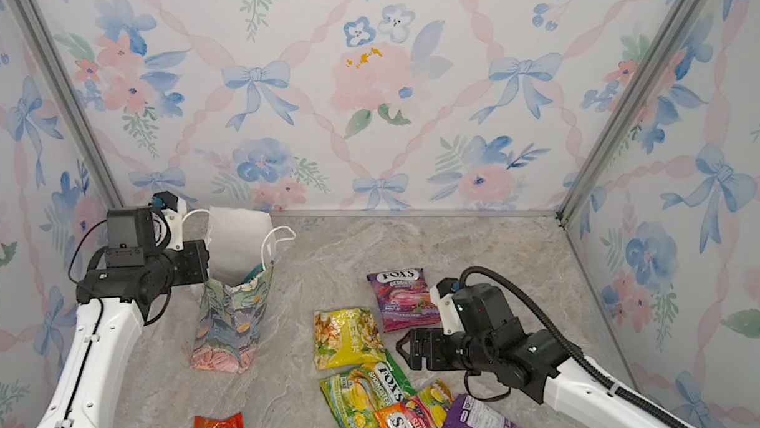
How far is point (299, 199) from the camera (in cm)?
123.7
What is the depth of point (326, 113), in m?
1.051
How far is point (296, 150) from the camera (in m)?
1.127
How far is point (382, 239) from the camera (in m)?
1.181
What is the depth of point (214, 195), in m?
1.219
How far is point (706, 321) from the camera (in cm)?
82.5
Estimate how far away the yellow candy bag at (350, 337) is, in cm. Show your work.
True span ≈ 12.6 cm
Endpoints: (350, 306), (350, 368)
Apparent span = 368 − 306 = 62 px
Focal length ≈ 470 px
Distance = focal length × true span ÷ apparent span = 470 × 12.6 ÷ 62 = 95.5 cm
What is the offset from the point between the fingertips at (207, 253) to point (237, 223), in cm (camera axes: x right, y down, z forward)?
4.2, -5.9, 7.2
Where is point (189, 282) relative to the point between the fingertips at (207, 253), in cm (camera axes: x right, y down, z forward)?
-0.5, 4.7, -9.7
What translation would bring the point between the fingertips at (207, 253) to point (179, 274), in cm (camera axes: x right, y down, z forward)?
-1.3, 3.4, -12.2
